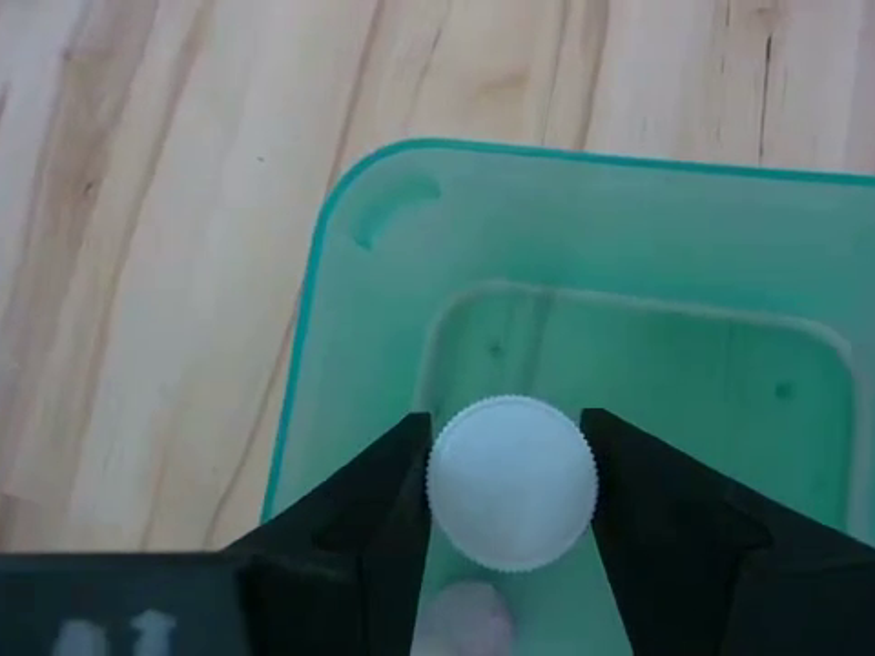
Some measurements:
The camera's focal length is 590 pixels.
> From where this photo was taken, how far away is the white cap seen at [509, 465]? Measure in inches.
3.6 inches
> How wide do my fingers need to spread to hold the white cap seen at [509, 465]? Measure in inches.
1.0 inches
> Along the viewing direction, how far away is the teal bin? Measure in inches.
5.9 inches
